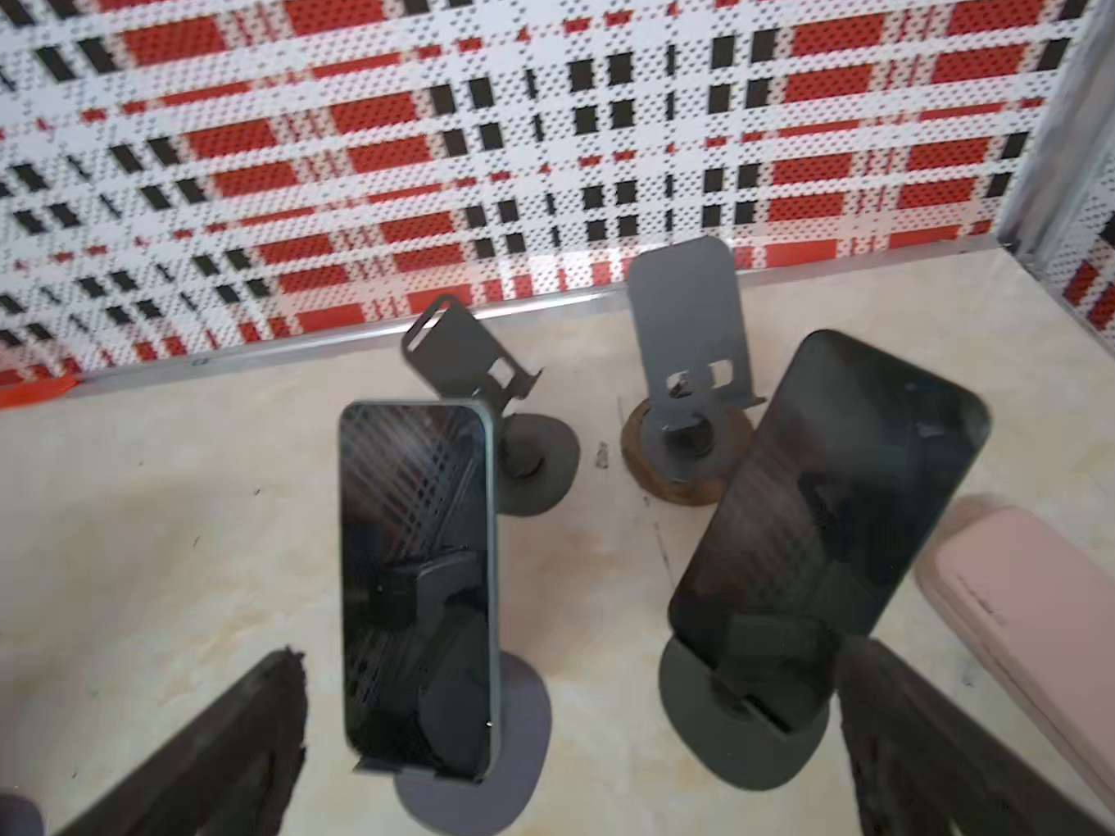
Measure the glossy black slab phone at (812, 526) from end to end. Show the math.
Actual span ≈ 14.8 cm
Edges: (719, 682), (910, 364)
Span in pixels = √((910 − 719)² + (682 − 364)²) = 371 px
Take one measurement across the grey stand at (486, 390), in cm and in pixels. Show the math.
Actual span ≈ 15.3 cm
Edges: (432, 301), (557, 504)
Span in pixels = √((557 − 432)² + (504 − 301)²) = 238 px
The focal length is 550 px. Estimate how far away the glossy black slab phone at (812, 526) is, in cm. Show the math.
Distance = focal length × actual span ÷ span in pixels = 550 × 14.8 ÷ 371 = 21.9 cm
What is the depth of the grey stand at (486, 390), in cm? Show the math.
Distance = focal length × actual span ÷ span in pixels = 550 × 15.3 ÷ 238 = 35.4 cm
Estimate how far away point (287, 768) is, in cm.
8.8
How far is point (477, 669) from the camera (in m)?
0.226
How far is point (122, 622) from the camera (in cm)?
36.4
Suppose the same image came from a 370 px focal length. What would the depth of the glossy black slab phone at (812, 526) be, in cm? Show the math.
Distance = focal length × actual span ÷ span in pixels = 370 × 14.8 ÷ 371 = 14.8 cm
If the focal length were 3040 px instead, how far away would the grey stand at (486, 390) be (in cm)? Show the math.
Distance = focal length × actual span ÷ span in pixels = 3040 × 15.3 ÷ 238 = 195.4 cm
